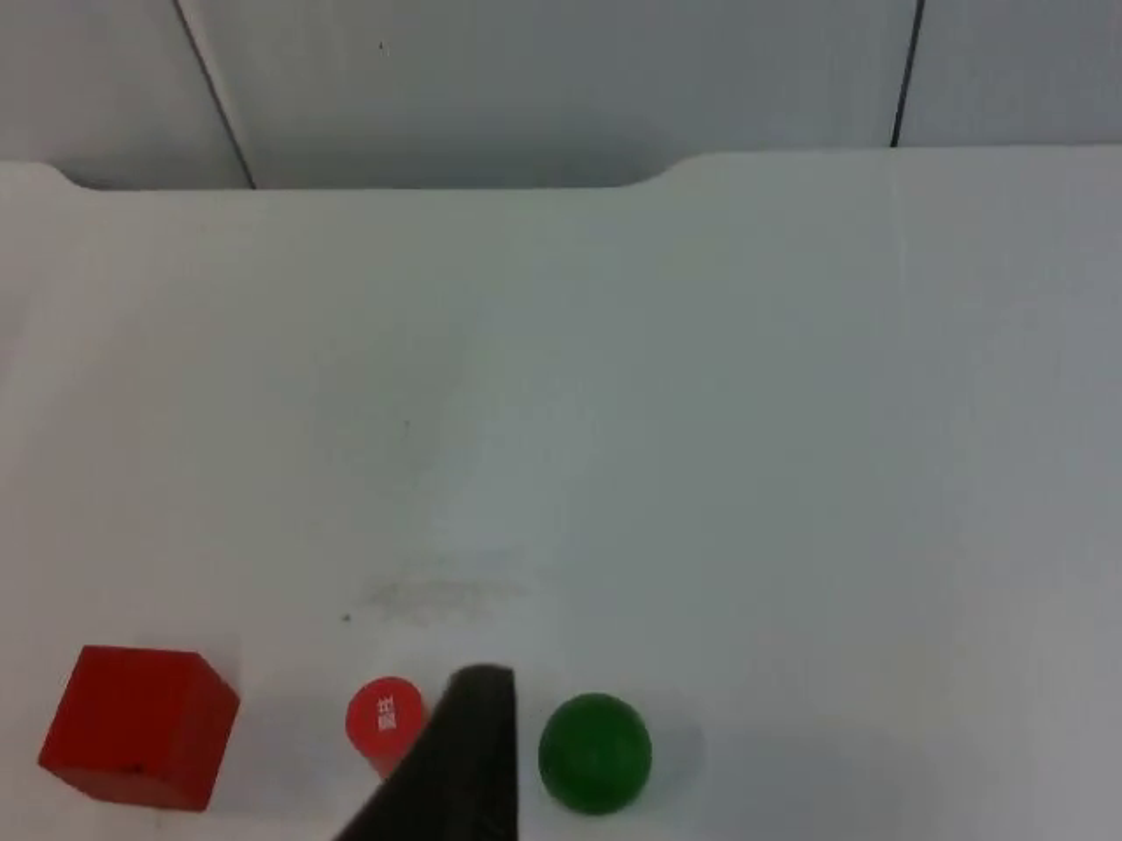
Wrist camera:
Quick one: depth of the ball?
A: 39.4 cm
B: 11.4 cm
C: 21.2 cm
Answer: A
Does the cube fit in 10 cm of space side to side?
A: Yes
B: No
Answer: A
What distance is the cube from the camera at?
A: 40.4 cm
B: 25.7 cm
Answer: A
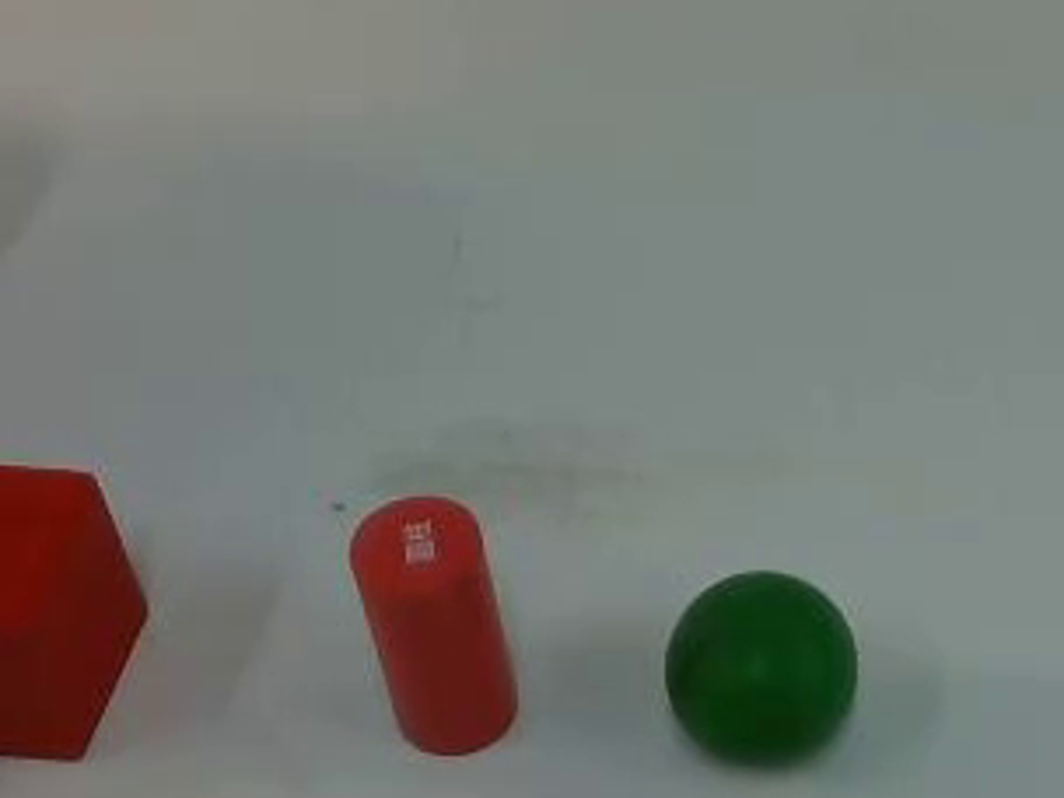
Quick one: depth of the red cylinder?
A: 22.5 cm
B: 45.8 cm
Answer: B
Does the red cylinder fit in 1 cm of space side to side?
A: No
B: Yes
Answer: A
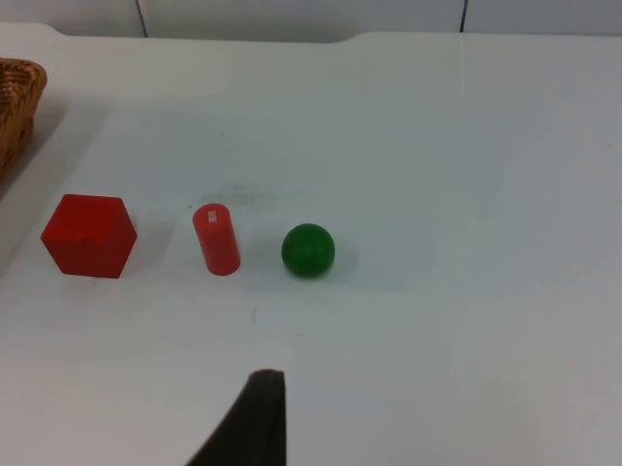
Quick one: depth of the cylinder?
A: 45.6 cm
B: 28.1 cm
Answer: A
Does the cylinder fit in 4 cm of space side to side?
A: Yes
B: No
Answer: A
